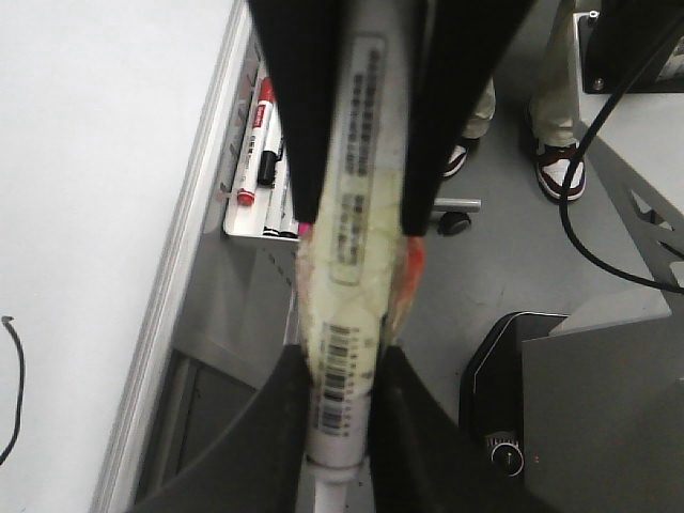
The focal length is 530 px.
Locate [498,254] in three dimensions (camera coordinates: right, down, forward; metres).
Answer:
(0.364, 0.046, 1.235)

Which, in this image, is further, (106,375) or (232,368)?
(232,368)

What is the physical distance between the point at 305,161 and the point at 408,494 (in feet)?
0.18

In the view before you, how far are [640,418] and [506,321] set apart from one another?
512mm

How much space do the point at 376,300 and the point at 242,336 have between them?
442mm

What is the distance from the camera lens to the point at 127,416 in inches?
10.61

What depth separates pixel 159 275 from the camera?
11.79 inches

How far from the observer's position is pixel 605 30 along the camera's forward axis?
420 mm

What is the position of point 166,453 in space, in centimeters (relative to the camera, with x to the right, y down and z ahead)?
(-12.6, 15.6, 38.0)

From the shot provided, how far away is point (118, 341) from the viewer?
0.903 ft

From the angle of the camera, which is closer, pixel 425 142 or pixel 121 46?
pixel 425 142

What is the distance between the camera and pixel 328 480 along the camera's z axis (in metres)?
0.10

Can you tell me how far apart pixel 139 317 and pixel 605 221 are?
1.22m

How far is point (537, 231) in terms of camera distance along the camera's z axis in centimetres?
125.4

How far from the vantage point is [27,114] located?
0.26 m

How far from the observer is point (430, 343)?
1152 millimetres

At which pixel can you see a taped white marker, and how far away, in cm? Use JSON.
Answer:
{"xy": [353, 246], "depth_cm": 9.2}

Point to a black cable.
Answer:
(581,249)

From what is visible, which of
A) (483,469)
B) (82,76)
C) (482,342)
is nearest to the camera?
(483,469)
